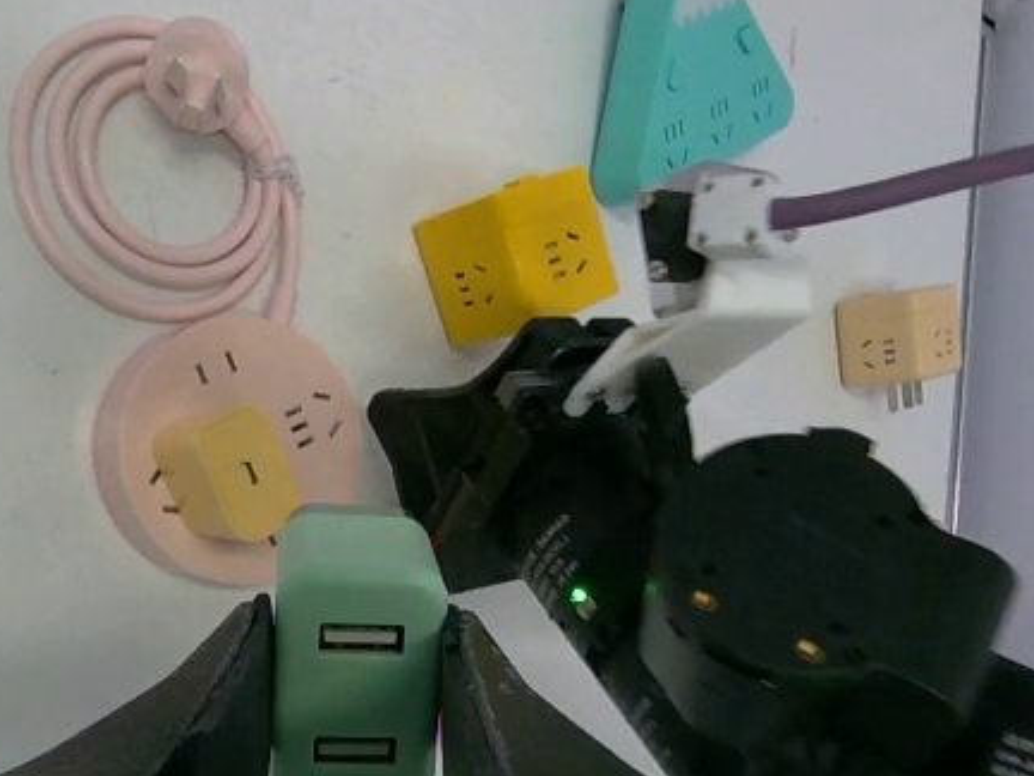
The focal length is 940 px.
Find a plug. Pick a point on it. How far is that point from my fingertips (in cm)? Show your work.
Where the fingertips would meet: pixel (363, 627), depth ≈ 14.9 cm
Plug: pixel (199, 65), depth ≈ 32.9 cm
Ahead = object depth − fingertip depth = 32.9 − 14.9 = 18.0 cm
Right of the fingertips ≈ -6.5 cm
Down from the fingertips ≈ -17.7 cm
Straight-line distance = √(ahead² + right² + down²) = √(18.0² + (-6.5)² + (-17.7)²) = 26.1 cm
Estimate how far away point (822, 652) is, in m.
0.177
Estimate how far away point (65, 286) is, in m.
0.337
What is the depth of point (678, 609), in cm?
18.8
